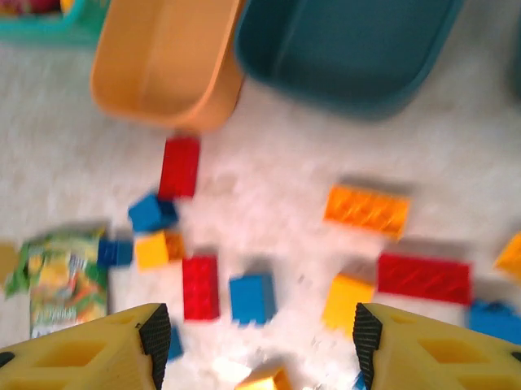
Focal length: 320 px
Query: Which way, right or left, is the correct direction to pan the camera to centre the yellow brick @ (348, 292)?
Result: Right.
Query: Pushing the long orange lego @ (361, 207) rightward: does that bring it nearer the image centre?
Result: No.
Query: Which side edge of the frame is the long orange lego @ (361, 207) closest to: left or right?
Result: Right.
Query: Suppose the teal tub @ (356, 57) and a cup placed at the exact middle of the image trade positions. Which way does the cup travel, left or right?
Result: Right.
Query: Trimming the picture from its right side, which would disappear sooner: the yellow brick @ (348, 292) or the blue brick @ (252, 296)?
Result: The yellow brick.
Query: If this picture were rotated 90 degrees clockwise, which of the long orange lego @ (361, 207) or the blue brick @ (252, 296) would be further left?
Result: The blue brick.
